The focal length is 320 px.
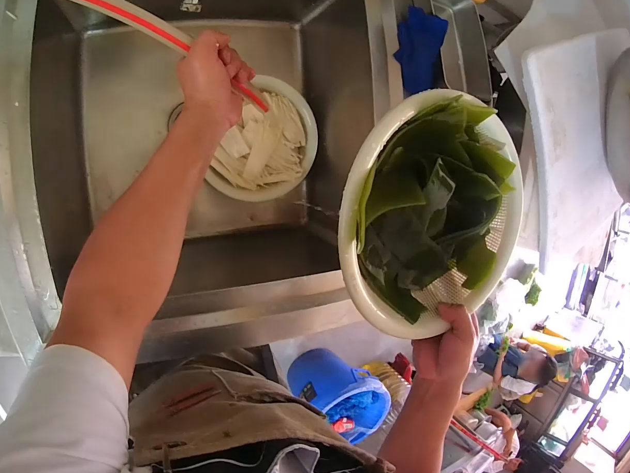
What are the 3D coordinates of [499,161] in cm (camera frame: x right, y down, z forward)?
(19.4, -7.5, 28.5)

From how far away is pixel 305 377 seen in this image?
4.509 ft

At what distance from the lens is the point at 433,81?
1.428 feet

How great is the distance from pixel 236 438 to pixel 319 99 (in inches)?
24.19

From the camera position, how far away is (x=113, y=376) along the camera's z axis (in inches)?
6.65

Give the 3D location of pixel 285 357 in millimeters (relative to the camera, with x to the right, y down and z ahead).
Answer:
(-132, 602, 1503)

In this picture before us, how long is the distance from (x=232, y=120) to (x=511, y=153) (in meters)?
0.317

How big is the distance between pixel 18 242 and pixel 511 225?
624 mm

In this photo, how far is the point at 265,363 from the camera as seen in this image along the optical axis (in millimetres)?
542

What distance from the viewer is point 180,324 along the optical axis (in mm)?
411

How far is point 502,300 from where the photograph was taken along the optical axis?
7.024ft

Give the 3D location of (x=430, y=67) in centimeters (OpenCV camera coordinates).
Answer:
(19.0, -25.9, 42.8)

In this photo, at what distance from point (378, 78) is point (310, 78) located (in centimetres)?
24.1

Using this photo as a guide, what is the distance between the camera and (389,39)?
44.0 centimetres

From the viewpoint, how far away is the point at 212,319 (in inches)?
17.00

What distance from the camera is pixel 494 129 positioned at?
0.293m
